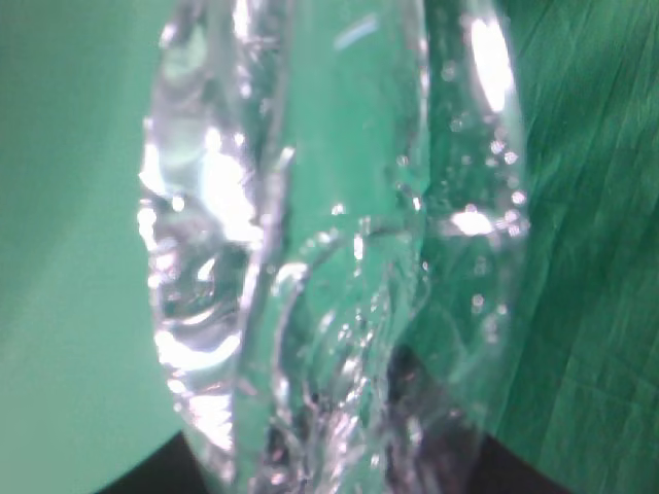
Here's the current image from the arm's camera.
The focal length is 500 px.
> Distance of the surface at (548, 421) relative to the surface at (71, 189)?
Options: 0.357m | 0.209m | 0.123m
0.357m
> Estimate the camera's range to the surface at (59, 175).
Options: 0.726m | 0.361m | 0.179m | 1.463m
0.179m
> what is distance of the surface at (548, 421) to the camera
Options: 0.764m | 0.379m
0.379m
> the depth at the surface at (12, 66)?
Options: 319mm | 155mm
155mm
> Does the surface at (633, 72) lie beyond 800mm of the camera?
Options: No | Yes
No
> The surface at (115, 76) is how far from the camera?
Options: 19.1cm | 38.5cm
19.1cm
